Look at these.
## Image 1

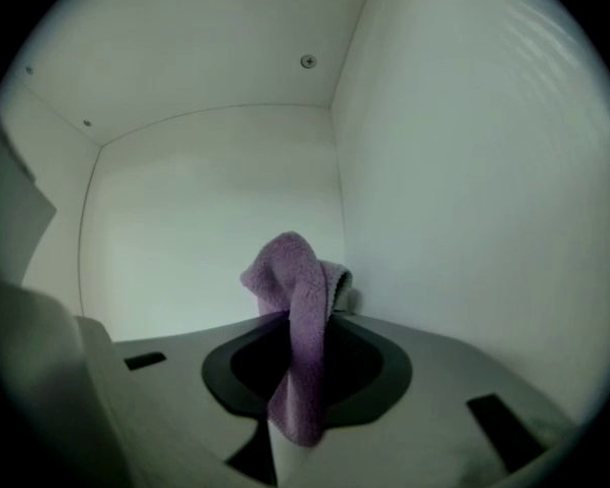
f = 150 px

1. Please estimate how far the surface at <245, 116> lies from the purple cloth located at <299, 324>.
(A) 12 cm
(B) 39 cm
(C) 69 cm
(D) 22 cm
(D)
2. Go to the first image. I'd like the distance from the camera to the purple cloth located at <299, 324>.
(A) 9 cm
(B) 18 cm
(A)
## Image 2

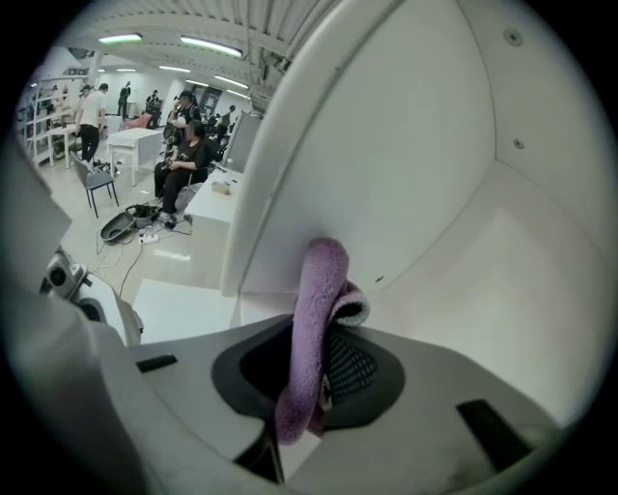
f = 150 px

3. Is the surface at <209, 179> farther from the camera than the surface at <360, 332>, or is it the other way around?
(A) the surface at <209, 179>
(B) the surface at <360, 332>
(A)
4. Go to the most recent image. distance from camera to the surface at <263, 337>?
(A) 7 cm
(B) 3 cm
(A)
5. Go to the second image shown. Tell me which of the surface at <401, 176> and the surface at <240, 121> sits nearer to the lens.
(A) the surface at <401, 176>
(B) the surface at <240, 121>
(A)
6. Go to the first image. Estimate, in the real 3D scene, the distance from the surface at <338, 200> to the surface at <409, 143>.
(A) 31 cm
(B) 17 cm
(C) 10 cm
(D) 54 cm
(C)
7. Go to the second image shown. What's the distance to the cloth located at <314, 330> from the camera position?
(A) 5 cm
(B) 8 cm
(B)
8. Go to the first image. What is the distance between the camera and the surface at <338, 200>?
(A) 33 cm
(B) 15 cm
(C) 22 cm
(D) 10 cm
(B)
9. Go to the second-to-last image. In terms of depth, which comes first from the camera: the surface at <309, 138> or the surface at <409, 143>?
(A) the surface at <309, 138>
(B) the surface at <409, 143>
(B)
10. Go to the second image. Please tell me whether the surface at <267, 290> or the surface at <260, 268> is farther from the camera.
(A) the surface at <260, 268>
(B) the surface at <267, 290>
(B)
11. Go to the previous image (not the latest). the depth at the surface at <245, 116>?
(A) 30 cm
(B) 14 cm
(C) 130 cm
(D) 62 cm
(B)
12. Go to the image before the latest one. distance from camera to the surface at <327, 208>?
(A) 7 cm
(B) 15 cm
(B)
